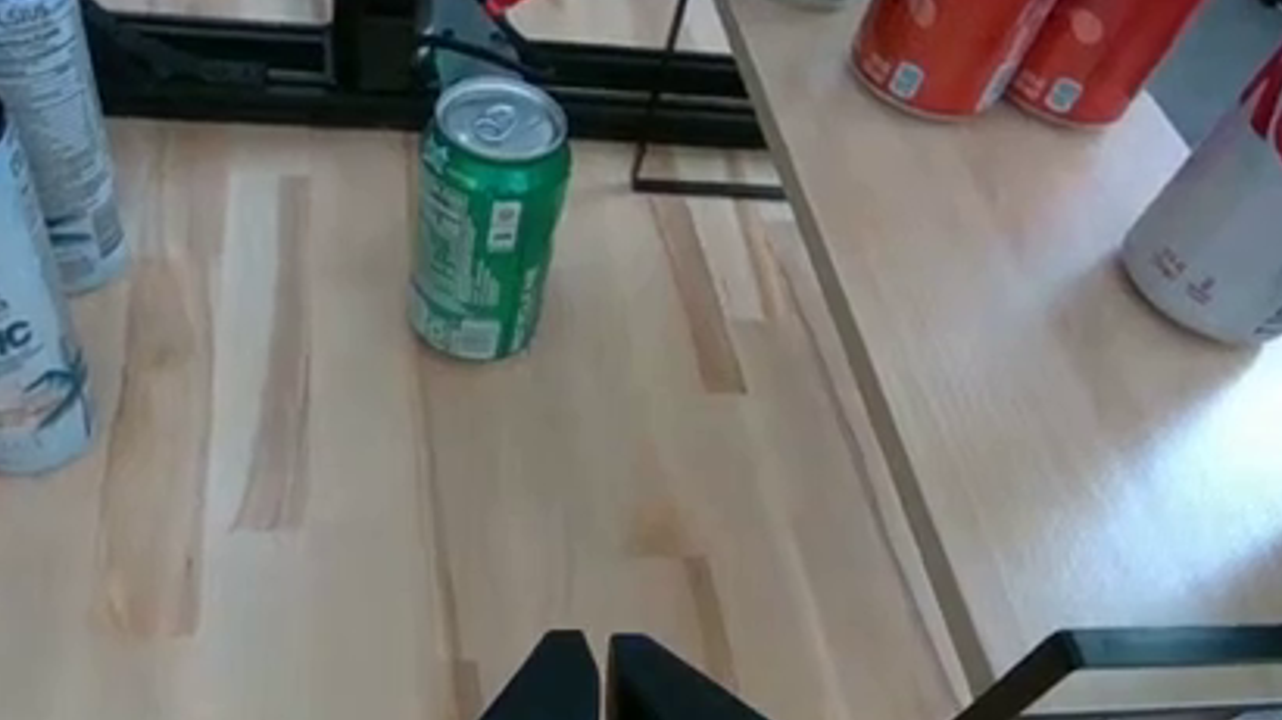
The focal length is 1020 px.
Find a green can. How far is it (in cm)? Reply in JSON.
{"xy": [491, 148], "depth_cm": 40.7}
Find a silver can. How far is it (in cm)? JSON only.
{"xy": [26, 51], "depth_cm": 38.4}
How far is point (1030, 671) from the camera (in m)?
0.251
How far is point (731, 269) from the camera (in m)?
0.571
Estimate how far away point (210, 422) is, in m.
0.460
